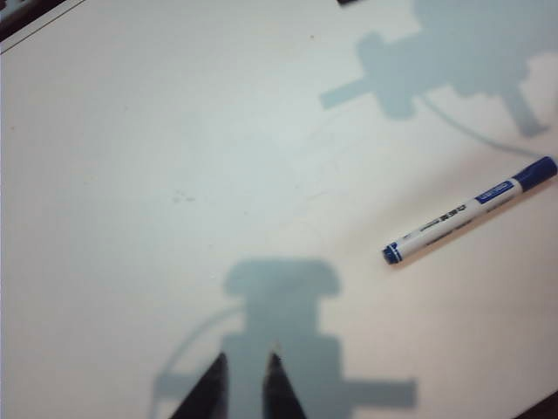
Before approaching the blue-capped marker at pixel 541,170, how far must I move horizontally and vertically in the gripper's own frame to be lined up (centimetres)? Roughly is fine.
It's 20 centimetres to the right and 4 centimetres down in the gripper's frame.
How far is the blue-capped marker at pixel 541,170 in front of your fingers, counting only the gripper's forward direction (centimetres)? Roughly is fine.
The blue-capped marker at pixel 541,170 is 22 centimetres ahead.
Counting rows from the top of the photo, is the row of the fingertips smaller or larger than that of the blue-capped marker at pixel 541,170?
The row number is larger for the fingertips.
